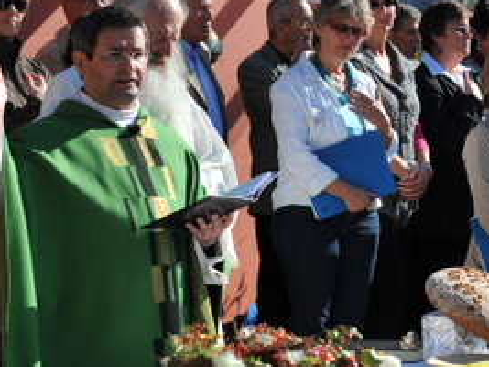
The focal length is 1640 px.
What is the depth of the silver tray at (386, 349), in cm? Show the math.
Endpoints: (351, 342), (423, 360)
Actual span ≈ 23.7 cm
Span in pixels = sqrt((423 - 351)^2 + (360 - 342)^2) = 74 px
Depth = focal length * actual span / span in pixels = 1640 * 23.7 / 74 = 525.2 cm
